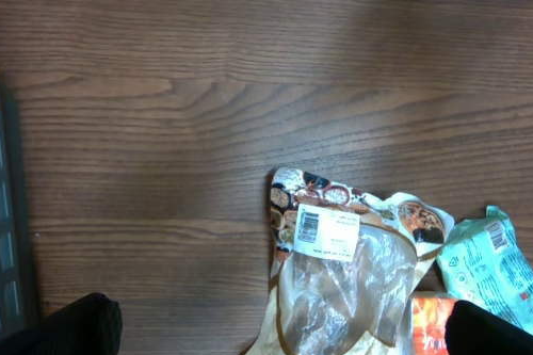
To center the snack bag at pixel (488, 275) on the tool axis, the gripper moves 7 inches to the right and 5 inches down.
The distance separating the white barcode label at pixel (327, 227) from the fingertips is 7 inches.
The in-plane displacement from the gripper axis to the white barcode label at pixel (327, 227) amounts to 1 inch to the right and 3 inches down.
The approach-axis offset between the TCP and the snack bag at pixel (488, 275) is 7 inches.
